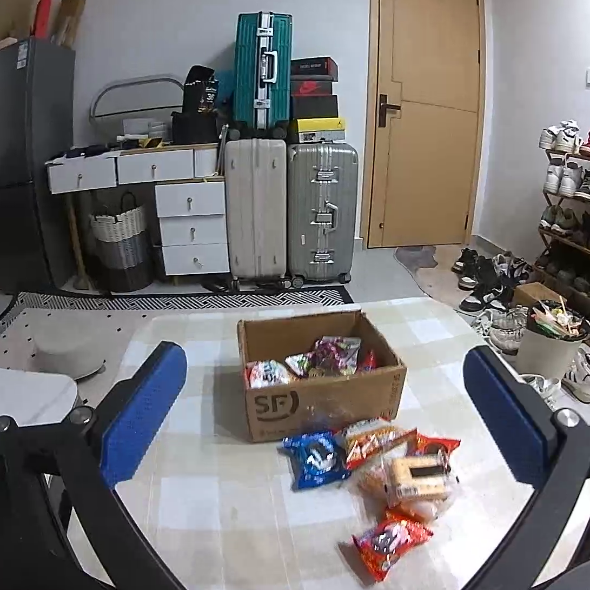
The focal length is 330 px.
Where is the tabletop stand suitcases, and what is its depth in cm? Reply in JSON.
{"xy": [291, 213], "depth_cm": 168.9}
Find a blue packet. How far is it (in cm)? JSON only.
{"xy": [315, 459], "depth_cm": 37.5}
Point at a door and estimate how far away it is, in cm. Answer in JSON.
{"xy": [426, 110], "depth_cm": 220.7}
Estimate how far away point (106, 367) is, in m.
1.07
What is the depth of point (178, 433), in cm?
41.1
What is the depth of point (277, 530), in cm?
28.7
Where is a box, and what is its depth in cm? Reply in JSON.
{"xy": [329, 405], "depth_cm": 42.2}
